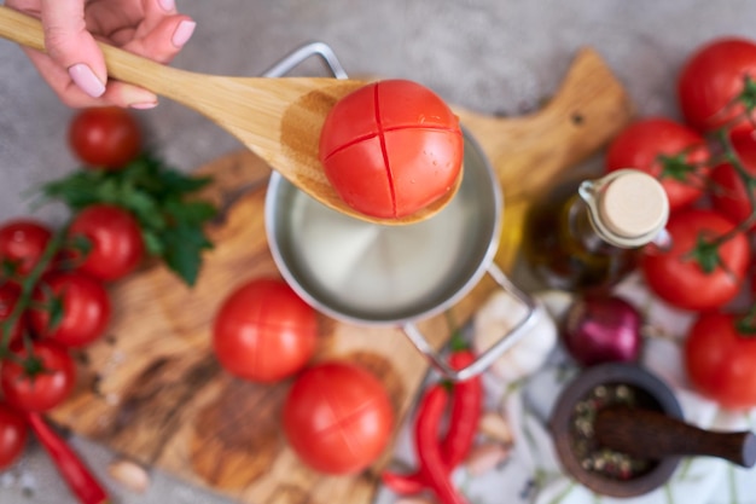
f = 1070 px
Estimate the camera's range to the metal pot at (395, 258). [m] Close to 0.644 metres.
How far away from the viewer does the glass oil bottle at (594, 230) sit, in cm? It's roughly 56.9 centimetres from the lens.
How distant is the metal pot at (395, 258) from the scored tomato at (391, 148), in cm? It comes to 14.2 centimetres.
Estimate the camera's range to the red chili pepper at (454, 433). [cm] 66.4 centimetres from the camera.
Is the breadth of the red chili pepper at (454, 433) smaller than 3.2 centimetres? Yes.
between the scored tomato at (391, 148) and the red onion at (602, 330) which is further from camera Looks like the red onion.
